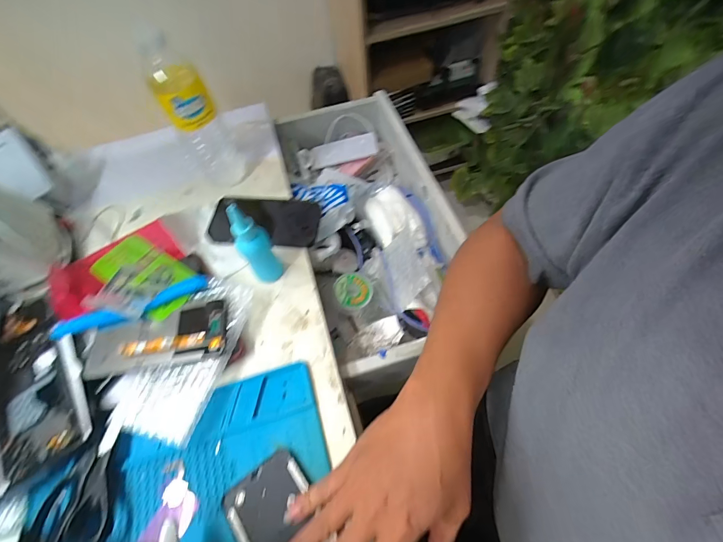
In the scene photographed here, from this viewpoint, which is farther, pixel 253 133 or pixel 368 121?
pixel 368 121

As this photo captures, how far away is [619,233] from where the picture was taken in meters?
0.244

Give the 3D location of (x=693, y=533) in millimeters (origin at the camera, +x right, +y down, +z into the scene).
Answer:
(171, 136, 190)

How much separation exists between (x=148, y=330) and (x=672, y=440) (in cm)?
47.8

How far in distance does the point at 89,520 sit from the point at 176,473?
0.240ft

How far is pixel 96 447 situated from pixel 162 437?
2.94 inches

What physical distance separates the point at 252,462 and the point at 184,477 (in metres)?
0.067

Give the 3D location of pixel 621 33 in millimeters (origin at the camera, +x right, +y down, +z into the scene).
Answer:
(432, -395, 612)

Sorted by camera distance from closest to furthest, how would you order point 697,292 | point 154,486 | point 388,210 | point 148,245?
point 697,292 < point 154,486 < point 148,245 < point 388,210

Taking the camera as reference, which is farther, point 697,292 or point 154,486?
point 154,486

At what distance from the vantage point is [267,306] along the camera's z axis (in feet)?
1.466

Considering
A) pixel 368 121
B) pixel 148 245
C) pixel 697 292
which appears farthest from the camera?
pixel 368 121

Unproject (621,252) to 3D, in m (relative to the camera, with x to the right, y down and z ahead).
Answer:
(0.169, -0.012, 0.240)

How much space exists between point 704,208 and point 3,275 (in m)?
0.667

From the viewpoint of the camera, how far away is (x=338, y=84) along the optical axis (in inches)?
48.05

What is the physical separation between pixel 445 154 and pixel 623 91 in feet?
2.106

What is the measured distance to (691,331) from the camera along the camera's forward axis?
0.197m

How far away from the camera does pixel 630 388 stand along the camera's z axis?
22.4 centimetres

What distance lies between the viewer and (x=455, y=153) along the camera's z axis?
1281 millimetres

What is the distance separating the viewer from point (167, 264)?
18.40 inches

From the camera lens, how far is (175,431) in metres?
0.355

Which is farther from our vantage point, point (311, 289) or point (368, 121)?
point (368, 121)

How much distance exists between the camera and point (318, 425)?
14.44 inches
